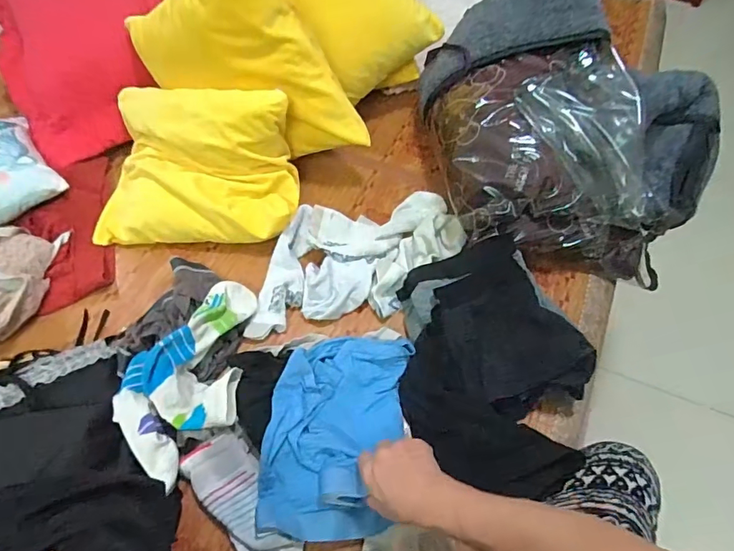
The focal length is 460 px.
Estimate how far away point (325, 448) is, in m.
0.590
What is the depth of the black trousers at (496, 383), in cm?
67.2
